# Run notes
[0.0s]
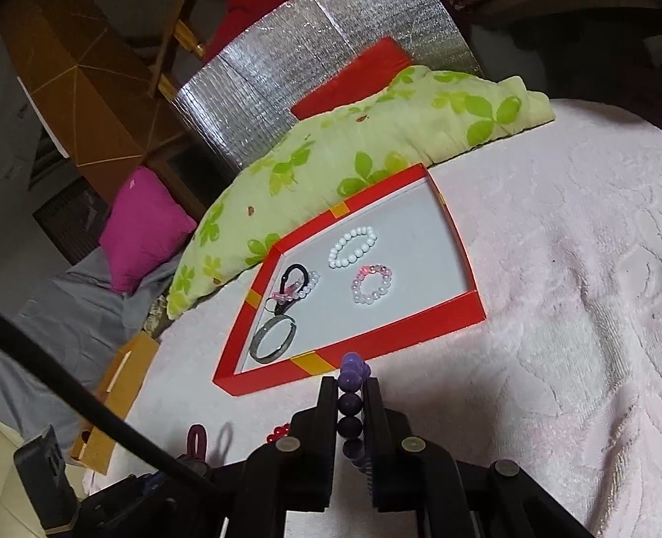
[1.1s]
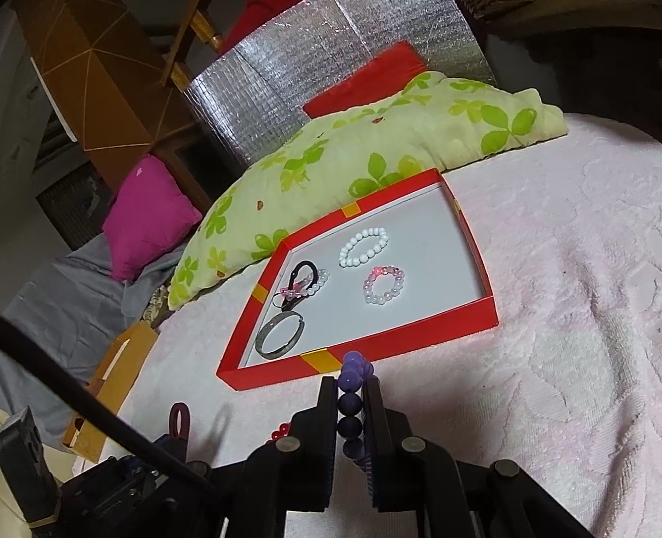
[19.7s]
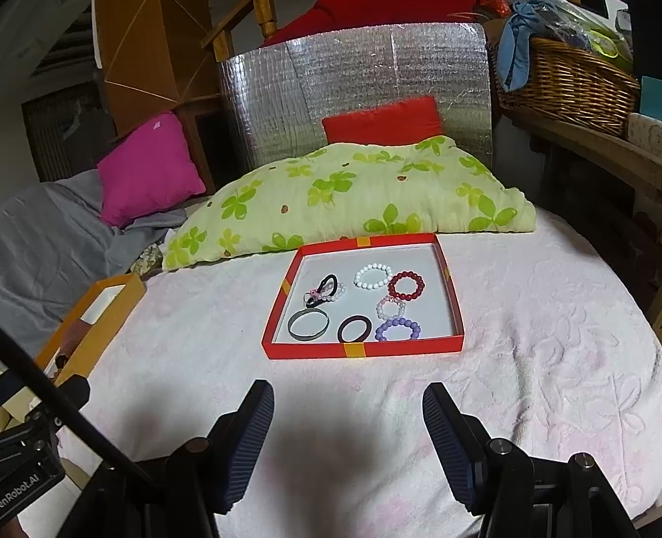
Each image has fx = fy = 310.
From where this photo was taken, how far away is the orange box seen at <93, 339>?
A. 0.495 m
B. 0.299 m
A. 0.495 m
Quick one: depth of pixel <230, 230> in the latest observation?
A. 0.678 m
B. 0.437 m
A. 0.678 m
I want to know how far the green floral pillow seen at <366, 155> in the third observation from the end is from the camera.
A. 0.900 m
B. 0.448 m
B. 0.448 m
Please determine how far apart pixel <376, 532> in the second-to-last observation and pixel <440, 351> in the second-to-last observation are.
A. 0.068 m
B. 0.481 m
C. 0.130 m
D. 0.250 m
C. 0.130 m
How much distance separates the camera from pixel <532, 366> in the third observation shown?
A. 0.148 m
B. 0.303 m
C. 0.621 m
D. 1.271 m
B. 0.303 m
